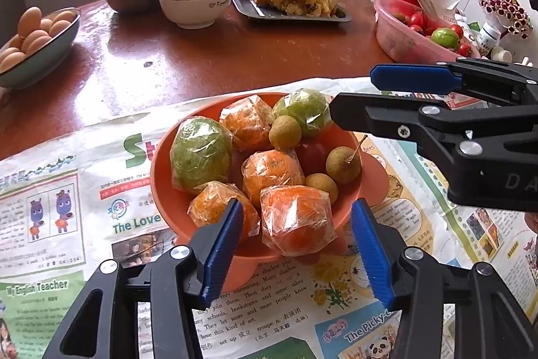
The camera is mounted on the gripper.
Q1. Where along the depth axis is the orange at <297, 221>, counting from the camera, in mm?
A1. Looks like 114 millimetres.

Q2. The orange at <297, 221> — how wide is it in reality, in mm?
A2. Maybe 35 millimetres.

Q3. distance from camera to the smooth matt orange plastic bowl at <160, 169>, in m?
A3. It's roughly 0.152 metres from the lens.

